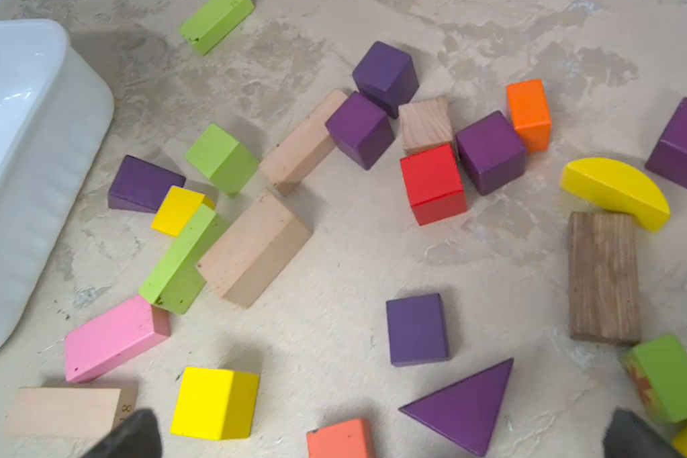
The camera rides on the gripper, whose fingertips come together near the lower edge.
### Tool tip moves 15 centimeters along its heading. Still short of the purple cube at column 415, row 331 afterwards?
no

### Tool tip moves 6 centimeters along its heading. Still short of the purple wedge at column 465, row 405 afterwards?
yes

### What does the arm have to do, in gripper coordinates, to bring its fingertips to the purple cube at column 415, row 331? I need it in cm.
right 1.5 centimeters, down 7.9 centimeters and forward 11.7 centimeters

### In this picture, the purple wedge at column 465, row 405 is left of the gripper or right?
right

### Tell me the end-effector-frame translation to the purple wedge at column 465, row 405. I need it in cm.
right 3.5 centimeters, down 8.4 centimeters and forward 7.9 centimeters

